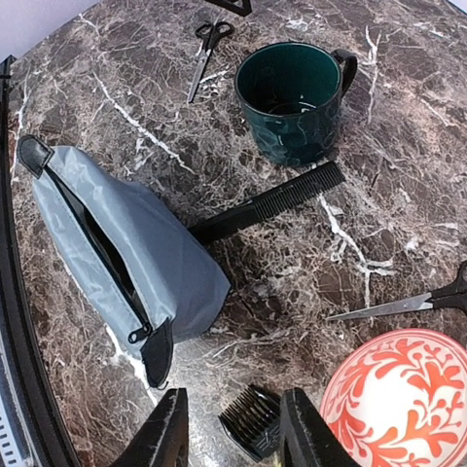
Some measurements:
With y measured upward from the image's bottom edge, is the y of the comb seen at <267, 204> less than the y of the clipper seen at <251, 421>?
No.
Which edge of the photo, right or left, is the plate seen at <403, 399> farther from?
Left.
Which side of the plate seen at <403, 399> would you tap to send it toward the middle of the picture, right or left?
Right.
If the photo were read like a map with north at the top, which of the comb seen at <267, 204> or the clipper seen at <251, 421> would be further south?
The clipper.
